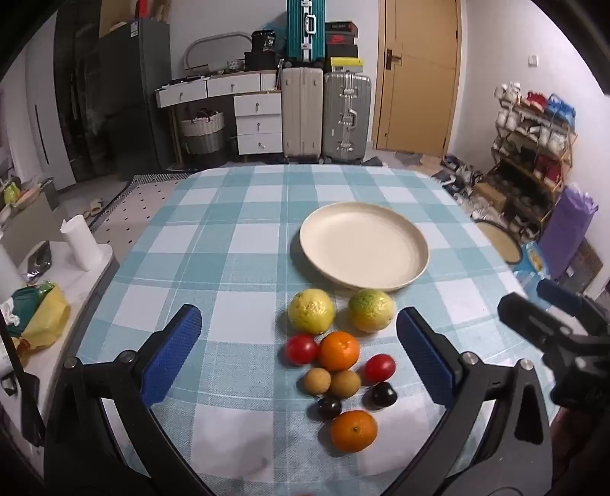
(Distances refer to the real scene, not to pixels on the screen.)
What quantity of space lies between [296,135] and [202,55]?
1.189 m

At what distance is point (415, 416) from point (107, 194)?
2310 millimetres

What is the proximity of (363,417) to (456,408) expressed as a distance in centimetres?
14.7

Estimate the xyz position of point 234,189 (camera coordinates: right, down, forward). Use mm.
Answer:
(-145, -109, 504)

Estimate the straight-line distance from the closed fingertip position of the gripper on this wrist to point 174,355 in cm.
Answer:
7.4

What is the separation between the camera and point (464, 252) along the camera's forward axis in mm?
346

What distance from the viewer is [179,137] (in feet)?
5.513

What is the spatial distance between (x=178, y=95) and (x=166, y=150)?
544 millimetres

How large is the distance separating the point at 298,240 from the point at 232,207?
0.546ft

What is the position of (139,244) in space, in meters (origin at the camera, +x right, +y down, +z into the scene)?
(-0.291, 0.011, 0.357)

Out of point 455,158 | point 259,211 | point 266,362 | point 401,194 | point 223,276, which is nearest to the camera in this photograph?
point 266,362

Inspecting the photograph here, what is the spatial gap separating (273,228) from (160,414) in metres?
0.322

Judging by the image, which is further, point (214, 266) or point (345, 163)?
point (345, 163)

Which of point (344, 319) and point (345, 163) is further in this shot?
point (345, 163)

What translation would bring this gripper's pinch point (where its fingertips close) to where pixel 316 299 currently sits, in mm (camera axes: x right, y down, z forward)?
(17, 25, 96)

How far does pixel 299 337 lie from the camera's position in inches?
8.41

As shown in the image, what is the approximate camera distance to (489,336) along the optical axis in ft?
0.706

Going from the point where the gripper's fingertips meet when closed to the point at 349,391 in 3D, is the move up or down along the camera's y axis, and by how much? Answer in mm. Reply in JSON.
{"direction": "down", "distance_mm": 102}

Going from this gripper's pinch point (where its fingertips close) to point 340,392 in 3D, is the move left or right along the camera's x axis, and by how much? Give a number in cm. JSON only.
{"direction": "right", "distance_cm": 3.8}

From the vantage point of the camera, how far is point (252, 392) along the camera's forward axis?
0.190m

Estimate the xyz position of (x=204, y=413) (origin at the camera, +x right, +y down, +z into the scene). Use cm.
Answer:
(-9.1, 16.9, 16.7)

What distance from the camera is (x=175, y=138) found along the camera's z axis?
1670mm

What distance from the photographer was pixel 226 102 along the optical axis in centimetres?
163.4

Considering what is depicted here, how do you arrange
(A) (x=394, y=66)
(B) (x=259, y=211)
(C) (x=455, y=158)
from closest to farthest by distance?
(B) (x=259, y=211), (A) (x=394, y=66), (C) (x=455, y=158)

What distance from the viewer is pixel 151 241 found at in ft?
1.196

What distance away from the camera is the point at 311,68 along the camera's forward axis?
1325mm

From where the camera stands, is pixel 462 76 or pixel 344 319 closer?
pixel 344 319
